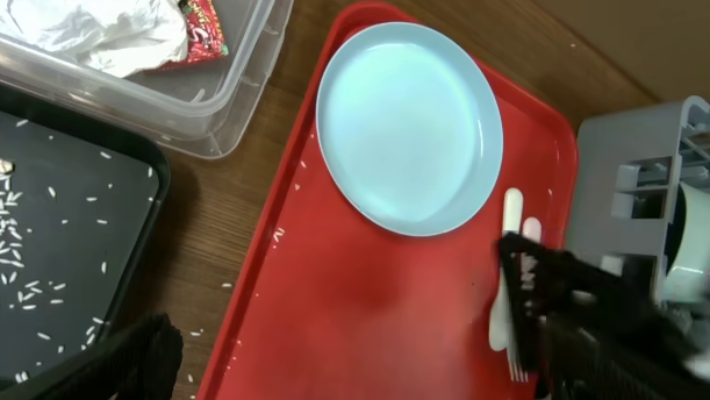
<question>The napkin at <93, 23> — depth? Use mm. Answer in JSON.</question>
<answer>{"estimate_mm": 231}</answer>
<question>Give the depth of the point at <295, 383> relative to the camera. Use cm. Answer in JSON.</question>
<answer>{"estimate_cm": 28.5}</answer>
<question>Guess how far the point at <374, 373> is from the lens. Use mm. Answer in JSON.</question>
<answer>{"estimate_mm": 310}</answer>
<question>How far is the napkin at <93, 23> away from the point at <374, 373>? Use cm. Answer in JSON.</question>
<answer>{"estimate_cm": 31.7}</answer>
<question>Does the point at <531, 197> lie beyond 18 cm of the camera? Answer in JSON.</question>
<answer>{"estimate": true}</answer>
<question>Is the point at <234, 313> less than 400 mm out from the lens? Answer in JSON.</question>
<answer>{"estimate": true}</answer>
